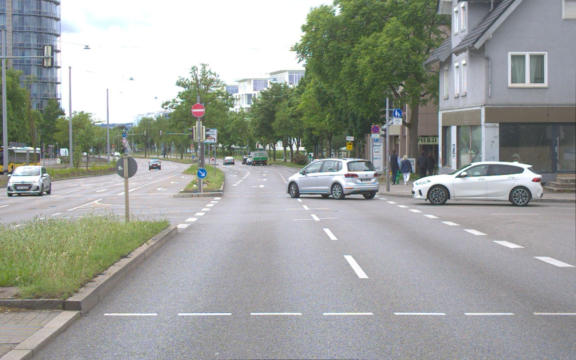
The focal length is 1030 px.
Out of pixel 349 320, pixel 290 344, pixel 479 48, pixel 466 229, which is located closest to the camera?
pixel 290 344

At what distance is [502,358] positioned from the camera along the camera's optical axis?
801 centimetres

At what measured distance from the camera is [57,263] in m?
11.4

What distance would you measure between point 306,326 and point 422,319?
124 cm

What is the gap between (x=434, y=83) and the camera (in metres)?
61.6

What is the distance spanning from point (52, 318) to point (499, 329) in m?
4.12

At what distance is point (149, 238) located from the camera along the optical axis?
653 inches

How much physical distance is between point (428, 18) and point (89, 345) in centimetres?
5299

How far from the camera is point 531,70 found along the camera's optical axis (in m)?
43.9

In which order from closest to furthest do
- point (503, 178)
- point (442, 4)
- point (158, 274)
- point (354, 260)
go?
point (158, 274), point (354, 260), point (503, 178), point (442, 4)

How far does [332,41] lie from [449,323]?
5259cm

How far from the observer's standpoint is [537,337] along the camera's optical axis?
8984 millimetres

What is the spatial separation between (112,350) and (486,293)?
5207 mm

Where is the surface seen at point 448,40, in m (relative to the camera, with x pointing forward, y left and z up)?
(59.53, -9.43, 7.79)

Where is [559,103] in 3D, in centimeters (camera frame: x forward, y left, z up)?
(4364, -1159, 307)

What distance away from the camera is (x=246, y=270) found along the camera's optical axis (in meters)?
13.9

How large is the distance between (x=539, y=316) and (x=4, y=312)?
5190 millimetres

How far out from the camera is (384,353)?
27.0 feet

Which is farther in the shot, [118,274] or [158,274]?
[158,274]

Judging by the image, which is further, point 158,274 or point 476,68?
point 476,68

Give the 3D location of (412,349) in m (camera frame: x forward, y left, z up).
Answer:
(8.34, -1.02, -1.40)

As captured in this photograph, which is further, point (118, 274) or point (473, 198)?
point (473, 198)

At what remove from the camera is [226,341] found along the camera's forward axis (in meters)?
8.66
